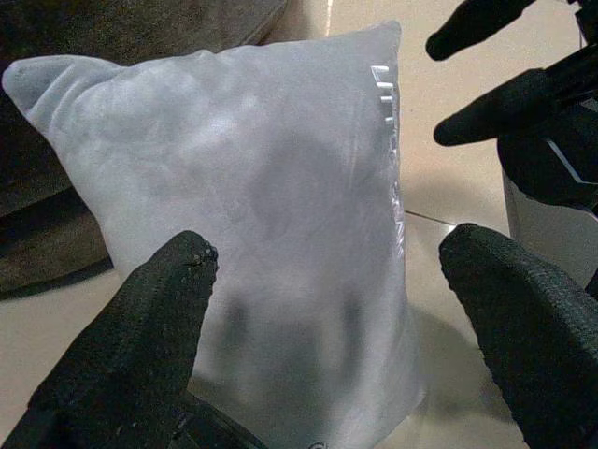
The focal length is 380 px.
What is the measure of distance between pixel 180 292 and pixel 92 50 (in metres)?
0.219

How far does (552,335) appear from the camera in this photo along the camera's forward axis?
0.209 ft

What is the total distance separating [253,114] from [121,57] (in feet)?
0.345

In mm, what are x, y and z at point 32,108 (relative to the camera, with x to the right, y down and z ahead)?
(-148, -66, 202)

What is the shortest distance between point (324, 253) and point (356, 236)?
1.11 inches

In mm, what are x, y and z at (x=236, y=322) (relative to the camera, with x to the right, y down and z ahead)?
(-40, 56, 228)

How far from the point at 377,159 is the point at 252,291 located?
127 millimetres

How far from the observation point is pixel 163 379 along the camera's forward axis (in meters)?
0.073

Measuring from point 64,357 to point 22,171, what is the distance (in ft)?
0.860

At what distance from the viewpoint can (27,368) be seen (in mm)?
427

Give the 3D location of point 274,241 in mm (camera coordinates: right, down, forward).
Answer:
(-18, 8, 225)

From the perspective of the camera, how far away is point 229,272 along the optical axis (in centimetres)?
21.6

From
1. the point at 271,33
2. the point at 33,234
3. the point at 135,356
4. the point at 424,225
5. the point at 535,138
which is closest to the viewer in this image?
the point at 135,356

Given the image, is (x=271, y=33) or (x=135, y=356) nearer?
(x=135, y=356)

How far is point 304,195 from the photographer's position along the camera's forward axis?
232 mm

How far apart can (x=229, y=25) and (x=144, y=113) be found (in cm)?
15.4

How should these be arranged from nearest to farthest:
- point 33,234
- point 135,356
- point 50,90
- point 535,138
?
point 135,356 → point 50,90 → point 535,138 → point 33,234

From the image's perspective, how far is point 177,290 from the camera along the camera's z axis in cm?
7.9

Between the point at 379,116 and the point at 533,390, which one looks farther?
the point at 379,116

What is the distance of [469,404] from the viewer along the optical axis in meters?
0.461

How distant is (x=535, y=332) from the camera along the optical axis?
0.068 meters

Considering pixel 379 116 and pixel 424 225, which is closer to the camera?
pixel 379 116

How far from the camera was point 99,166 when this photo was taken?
0.206 metres
